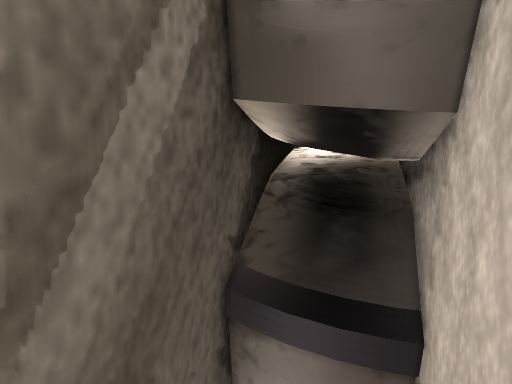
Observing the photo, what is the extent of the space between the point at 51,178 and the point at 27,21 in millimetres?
53

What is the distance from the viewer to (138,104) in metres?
0.197

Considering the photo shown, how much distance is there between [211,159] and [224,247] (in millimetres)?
93

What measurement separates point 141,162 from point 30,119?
0.244 ft

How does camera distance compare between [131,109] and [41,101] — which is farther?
[131,109]

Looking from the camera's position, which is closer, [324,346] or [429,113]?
[429,113]

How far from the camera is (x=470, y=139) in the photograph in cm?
23.2

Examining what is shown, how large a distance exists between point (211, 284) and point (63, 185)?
20.2 centimetres

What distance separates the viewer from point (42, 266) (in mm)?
145

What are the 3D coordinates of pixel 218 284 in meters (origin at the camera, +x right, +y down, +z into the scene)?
(-0.033, 0.082, 0.353)

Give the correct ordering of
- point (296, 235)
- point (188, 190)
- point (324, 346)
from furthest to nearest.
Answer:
point (296, 235) > point (324, 346) > point (188, 190)

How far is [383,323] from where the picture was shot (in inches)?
12.48

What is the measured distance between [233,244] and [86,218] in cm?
23.0

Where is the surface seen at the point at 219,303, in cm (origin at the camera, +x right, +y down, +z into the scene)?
(-3.3, 10.1, 36.1)

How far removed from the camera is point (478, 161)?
0.699ft

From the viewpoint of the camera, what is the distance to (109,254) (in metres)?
0.185

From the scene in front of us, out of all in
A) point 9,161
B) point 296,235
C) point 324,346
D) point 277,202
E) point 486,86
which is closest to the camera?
point 9,161

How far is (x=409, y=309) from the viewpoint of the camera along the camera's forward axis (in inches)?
12.86

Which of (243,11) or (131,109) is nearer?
(131,109)

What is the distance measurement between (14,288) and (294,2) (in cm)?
23.9

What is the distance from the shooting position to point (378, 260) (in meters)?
0.369

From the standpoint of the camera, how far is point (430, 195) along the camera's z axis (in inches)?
13.08

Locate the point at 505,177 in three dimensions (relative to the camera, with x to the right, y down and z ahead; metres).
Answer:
(0.108, -0.006, 0.173)
